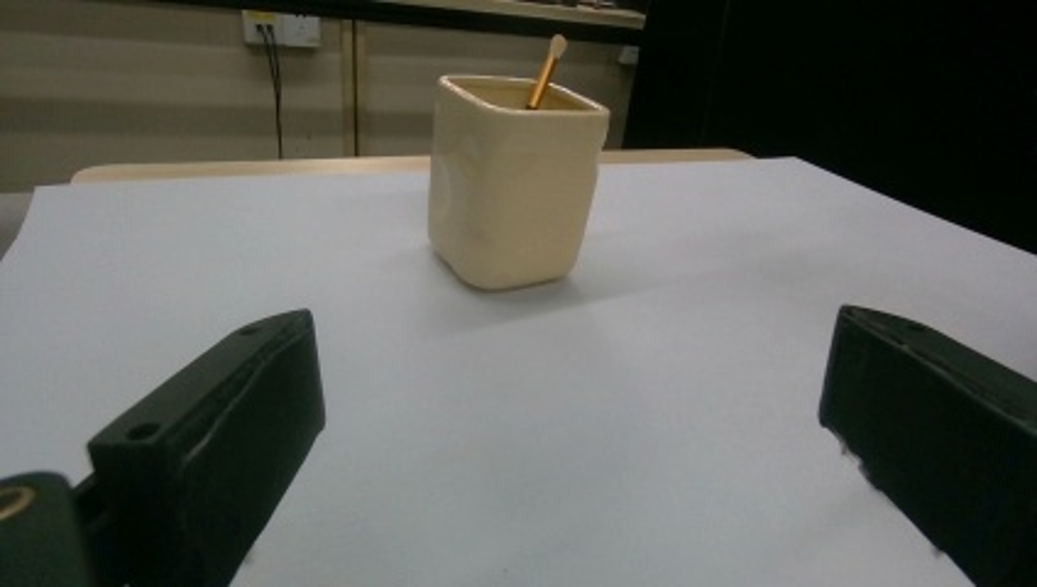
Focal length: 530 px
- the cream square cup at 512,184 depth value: 28.0 cm.
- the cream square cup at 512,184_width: 9.6 cm.
